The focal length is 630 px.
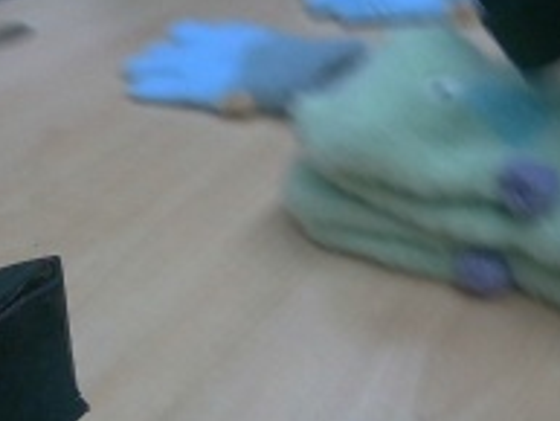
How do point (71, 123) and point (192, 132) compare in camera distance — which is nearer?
point (192, 132)

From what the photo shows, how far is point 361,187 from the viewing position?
184mm

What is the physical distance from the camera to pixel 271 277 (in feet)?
0.642

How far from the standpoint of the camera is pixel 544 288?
0.165 meters

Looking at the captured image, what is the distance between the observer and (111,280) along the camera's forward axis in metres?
0.206

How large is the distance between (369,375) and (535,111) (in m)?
0.089

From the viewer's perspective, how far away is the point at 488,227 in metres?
0.171

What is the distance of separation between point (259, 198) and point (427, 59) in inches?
3.11

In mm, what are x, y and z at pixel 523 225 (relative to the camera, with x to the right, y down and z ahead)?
(66, 4, 166)

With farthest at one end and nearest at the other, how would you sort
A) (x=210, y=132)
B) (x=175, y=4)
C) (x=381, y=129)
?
(x=175, y=4)
(x=210, y=132)
(x=381, y=129)

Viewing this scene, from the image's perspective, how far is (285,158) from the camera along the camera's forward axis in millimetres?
255

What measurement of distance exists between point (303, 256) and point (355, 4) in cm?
21.9

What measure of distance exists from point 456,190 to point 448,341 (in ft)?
0.134

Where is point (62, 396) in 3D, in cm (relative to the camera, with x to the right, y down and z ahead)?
(-3.0, 2.6, 8.7)

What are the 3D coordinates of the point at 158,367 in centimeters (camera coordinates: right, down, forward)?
(-3.3, 4.3, 17.2)

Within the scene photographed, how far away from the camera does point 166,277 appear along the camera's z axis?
0.666 feet

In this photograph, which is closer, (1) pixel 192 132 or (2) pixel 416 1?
(1) pixel 192 132

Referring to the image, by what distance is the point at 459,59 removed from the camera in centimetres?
19.1

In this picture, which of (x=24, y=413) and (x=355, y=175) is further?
(x=355, y=175)

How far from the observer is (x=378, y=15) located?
0.360 metres

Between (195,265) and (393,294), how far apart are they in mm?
66

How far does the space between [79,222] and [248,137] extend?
0.079m

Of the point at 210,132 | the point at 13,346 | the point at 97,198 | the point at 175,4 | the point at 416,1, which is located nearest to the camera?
the point at 13,346
